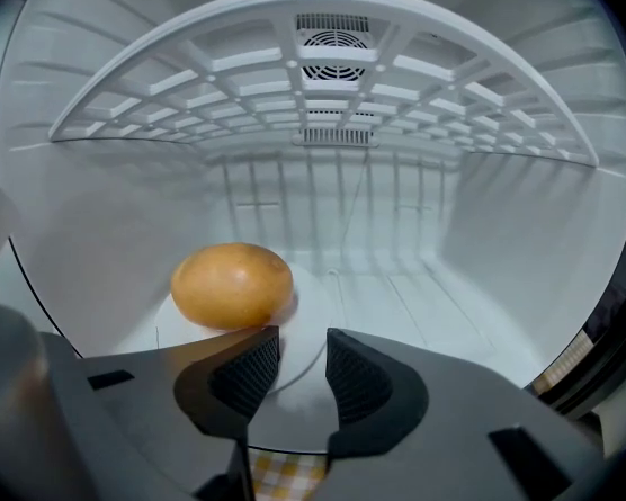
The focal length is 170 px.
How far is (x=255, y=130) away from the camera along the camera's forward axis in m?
0.14

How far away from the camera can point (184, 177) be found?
6.06 inches

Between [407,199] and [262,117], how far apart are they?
194 mm

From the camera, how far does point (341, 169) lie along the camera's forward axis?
7.67 inches

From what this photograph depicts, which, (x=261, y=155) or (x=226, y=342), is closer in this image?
(x=226, y=342)

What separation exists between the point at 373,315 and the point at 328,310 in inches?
1.70

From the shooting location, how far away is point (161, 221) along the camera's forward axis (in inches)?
5.10

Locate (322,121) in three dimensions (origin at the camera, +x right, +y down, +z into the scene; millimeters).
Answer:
(10, -112, 127)

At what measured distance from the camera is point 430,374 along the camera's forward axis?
54 mm

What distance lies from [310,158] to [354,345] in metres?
0.19

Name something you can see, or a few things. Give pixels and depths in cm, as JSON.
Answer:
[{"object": "white plate", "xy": [168, 320], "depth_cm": 11.8}, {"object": "food", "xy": [232, 286], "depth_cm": 8.8}]

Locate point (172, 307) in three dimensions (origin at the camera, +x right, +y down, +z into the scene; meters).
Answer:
(-0.135, 0.057, 0.130)

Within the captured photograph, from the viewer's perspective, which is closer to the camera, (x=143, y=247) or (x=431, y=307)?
(x=143, y=247)

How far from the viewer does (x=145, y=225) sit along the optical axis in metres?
0.11

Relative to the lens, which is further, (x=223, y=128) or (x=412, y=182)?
(x=412, y=182)

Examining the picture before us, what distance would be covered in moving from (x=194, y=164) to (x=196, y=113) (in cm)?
11.2

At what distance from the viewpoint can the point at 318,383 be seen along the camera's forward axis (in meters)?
0.10

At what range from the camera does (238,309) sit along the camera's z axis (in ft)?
0.29
